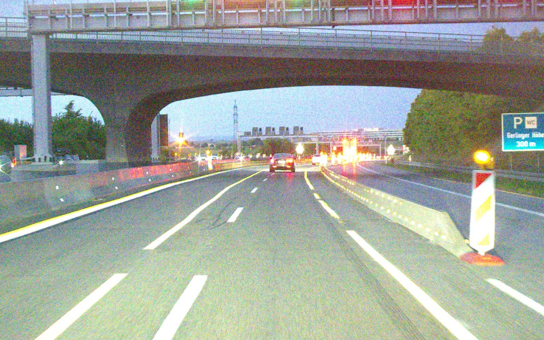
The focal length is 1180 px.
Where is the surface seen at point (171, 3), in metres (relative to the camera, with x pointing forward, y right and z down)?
(40.19, -3.43, -5.66)

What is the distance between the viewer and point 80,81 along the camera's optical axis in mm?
65554

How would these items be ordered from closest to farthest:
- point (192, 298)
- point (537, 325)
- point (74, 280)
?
point (537, 325)
point (192, 298)
point (74, 280)

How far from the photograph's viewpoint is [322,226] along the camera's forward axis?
24.6 meters

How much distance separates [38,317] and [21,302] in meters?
1.14

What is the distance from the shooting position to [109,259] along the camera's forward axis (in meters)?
16.7

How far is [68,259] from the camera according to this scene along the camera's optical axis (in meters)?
16.7

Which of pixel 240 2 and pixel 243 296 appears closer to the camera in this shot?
pixel 243 296

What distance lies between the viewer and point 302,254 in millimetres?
17748

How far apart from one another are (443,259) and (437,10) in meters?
23.9

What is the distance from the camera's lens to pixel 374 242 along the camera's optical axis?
2021cm

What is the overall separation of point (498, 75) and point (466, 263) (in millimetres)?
63039

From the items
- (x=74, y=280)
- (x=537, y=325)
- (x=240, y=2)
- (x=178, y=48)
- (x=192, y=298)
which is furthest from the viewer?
(x=178, y=48)

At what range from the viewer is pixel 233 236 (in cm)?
2142

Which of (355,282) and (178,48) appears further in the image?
(178,48)

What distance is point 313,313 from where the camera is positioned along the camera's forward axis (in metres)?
11.3

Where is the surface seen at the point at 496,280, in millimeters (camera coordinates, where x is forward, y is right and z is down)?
(14279, 2731, 1339)

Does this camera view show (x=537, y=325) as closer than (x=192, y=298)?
Yes

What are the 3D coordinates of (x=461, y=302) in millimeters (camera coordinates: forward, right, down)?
(12225, 1967, 1367)

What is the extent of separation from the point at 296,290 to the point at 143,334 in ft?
11.9

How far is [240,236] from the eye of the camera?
21.4 metres

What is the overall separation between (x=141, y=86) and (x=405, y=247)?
49.2m

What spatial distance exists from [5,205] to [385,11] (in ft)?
62.4
